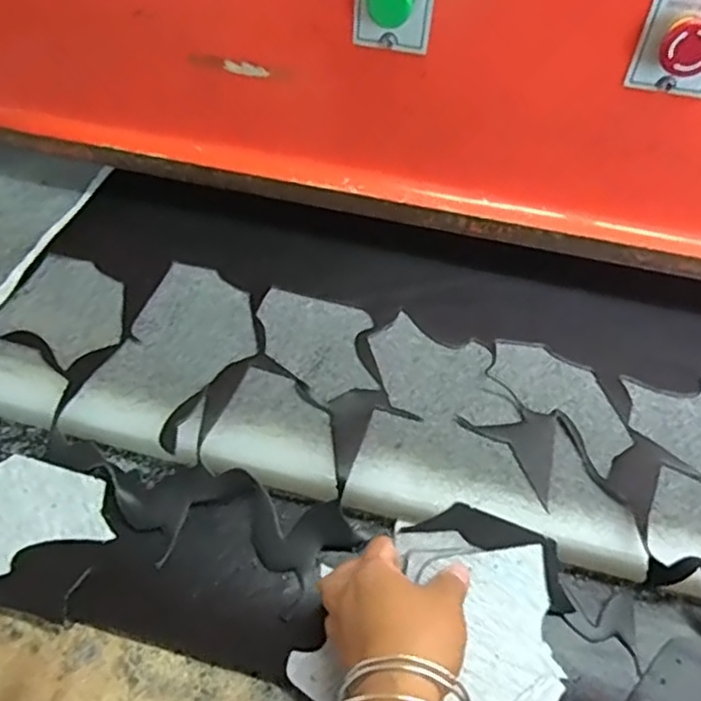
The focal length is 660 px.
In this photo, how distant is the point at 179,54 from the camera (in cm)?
58.0

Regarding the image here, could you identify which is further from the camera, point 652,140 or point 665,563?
point 652,140

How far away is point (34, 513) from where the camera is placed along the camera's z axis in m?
0.489

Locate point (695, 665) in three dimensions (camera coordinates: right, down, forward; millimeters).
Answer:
(234, 213, 450)

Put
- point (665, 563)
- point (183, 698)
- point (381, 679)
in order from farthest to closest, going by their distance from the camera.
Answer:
point (665, 563), point (183, 698), point (381, 679)

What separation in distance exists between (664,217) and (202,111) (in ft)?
1.388

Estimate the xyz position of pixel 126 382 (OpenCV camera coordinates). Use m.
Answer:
(-0.182, 0.026, 0.537)

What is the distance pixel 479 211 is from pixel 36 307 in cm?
40.6

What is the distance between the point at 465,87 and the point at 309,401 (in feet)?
0.941

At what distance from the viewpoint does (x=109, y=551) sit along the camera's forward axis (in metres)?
0.475

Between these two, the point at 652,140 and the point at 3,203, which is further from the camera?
the point at 3,203

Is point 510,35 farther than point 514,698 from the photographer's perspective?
Yes

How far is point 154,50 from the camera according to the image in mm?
580

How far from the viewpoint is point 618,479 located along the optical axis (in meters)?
0.503

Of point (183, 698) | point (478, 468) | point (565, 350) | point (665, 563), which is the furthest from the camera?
point (565, 350)

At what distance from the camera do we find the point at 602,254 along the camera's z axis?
60.0cm

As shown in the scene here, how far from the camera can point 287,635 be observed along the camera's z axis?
43.6 cm

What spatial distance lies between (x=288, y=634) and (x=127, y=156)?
18.25 inches

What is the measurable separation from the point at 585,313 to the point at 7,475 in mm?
506

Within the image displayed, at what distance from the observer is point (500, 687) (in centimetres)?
41.5

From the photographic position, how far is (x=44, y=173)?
73.4cm

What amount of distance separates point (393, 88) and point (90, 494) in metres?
0.408

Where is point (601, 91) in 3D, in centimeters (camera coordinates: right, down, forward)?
(19.7, -20.4, 52.6)
